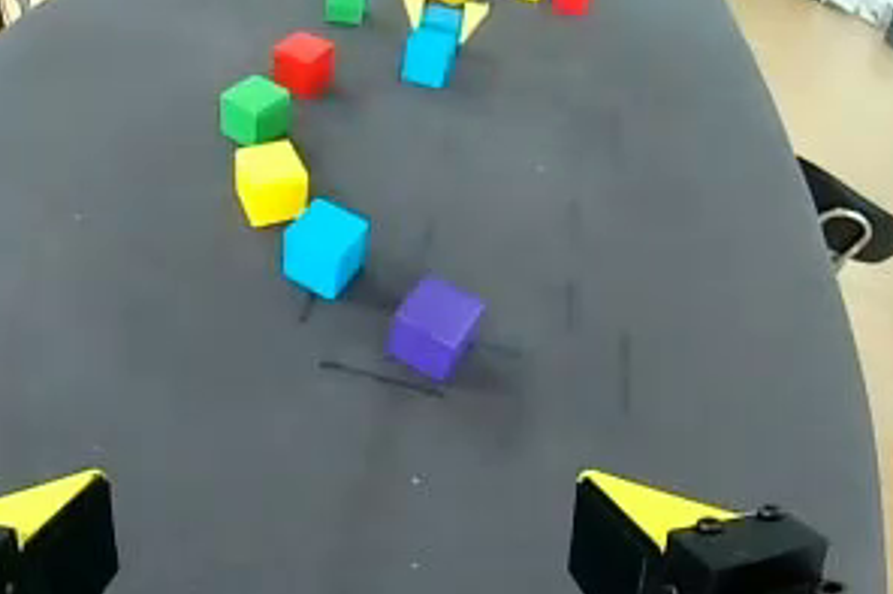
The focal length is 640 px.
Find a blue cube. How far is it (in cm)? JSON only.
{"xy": [324, 251], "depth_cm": 29.4}
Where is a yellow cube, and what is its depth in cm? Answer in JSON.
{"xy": [270, 176], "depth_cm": 31.8}
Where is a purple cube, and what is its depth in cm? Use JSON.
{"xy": [438, 318], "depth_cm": 27.0}
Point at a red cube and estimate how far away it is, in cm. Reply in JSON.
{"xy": [303, 55], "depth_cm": 40.2}
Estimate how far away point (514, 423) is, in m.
0.271
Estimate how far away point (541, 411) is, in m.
0.277
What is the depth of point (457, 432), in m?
0.266
